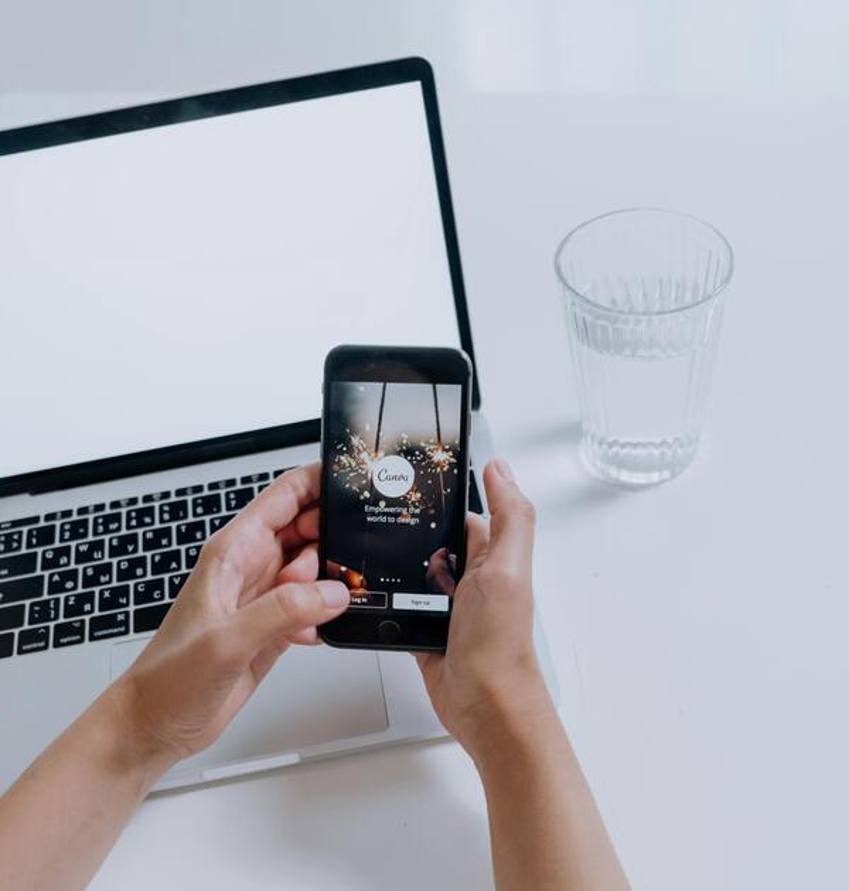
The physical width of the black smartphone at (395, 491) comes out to 2.6 inches.
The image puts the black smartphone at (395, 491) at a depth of 29.7 inches.
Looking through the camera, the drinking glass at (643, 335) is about 31.5 inches away.
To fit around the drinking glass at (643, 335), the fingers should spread 3.0 inches.
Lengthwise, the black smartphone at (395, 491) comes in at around 5.4 inches.
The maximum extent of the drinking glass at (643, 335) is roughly 5.6 inches.
